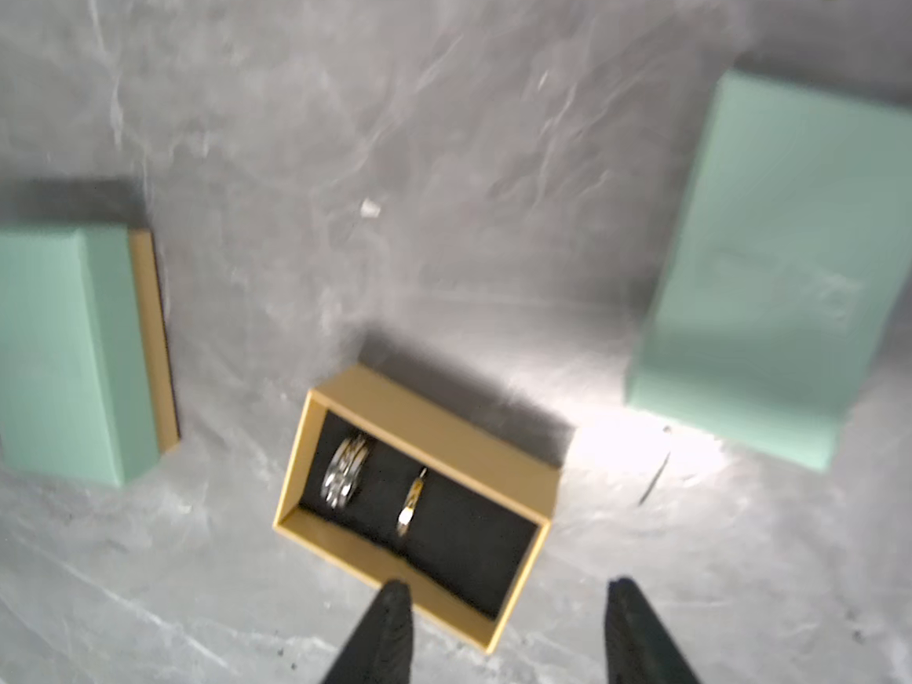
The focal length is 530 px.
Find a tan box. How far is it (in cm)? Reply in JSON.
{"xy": [362, 397], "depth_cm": 15.9}
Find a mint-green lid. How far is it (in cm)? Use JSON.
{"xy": [822, 175], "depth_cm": 12.0}
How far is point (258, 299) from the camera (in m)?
0.181
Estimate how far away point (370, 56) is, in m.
0.154
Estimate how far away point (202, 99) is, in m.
0.170
